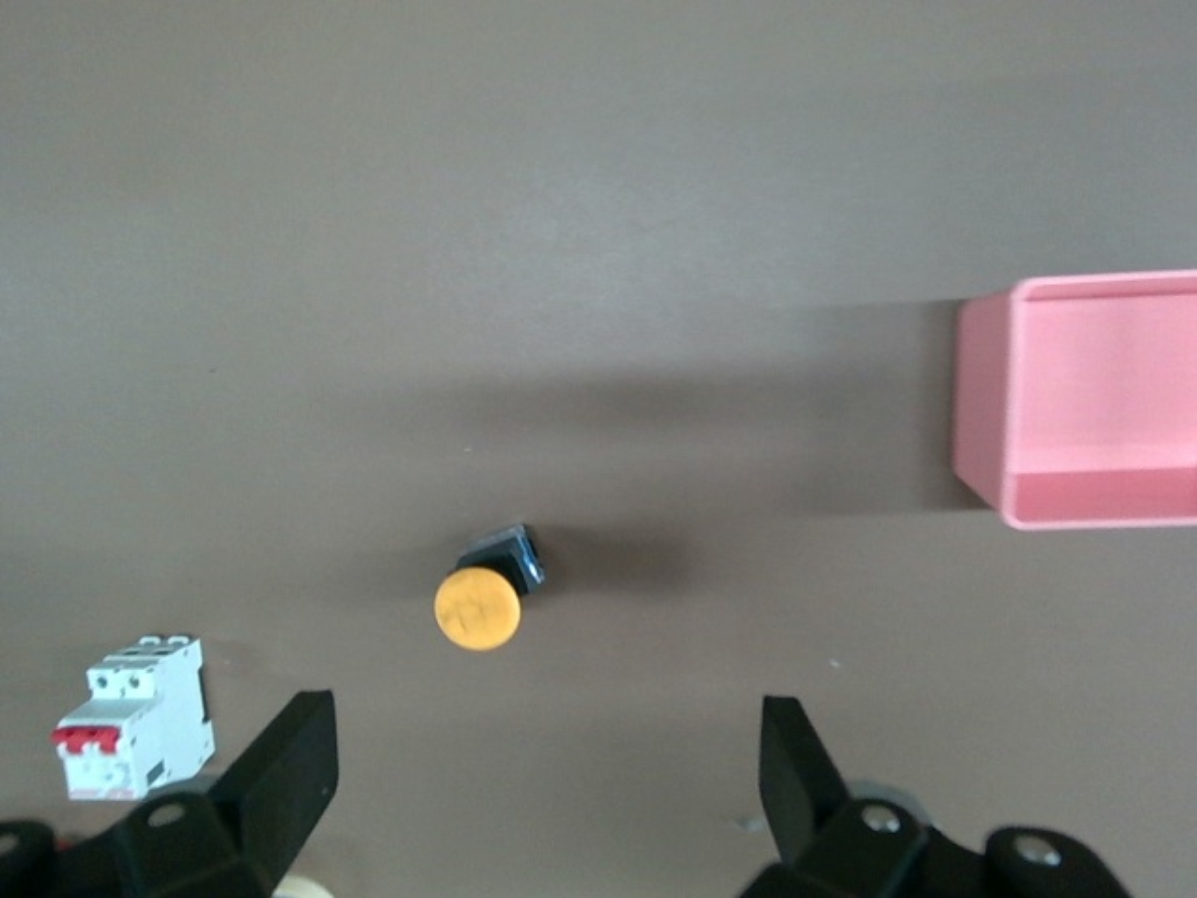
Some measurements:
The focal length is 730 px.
- The yellow cap — how wide is it in reality?
A) 38 mm
B) 162 mm
C) 79 mm
- A) 38 mm
- what is distance of the pink bin to the camera
A) 181 mm
B) 372 mm
- B) 372 mm
